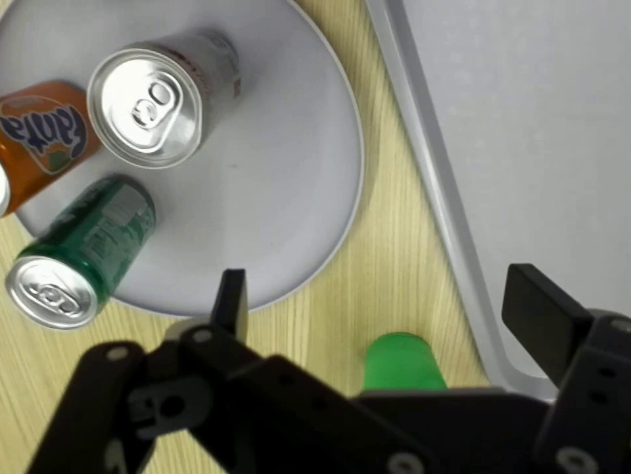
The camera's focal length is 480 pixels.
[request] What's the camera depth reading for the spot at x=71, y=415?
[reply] The camera is 8.5 centimetres from the spot at x=71, y=415.
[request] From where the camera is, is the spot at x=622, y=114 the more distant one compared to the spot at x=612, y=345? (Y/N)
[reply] Y
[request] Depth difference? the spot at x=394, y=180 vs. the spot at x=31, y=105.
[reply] The gap is 7.5 centimetres.
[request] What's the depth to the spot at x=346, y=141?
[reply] Roughly 31.8 centimetres.
